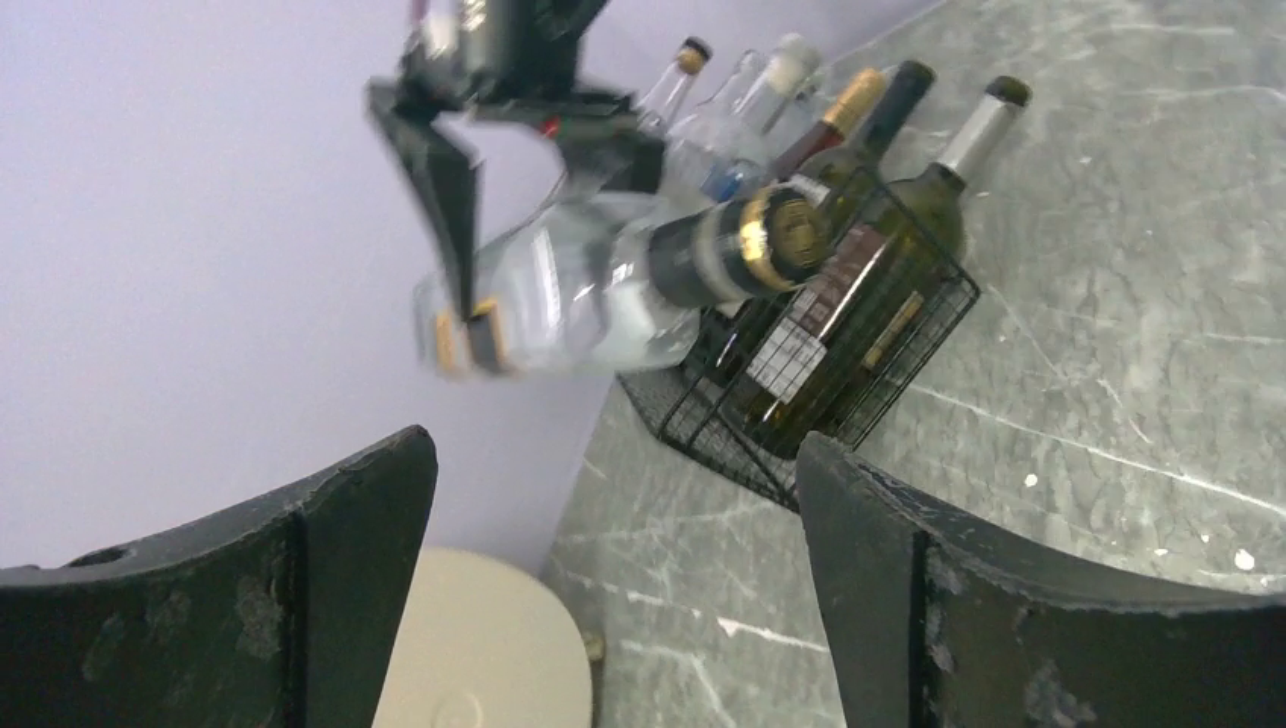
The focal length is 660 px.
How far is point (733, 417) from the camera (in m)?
0.47
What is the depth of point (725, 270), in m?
0.18
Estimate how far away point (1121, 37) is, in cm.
44.9
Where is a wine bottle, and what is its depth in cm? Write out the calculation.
Location: (819, 363)
Edges: (759, 443), (1023, 83)
Size in the image = sqrt((1023 - 759)^2 + (443 - 83)^2) = 446 px
True size: about 29.1 cm
Depth = focal length * true size / size in the image = 660 * 29.1 / 446 = 43.1 cm
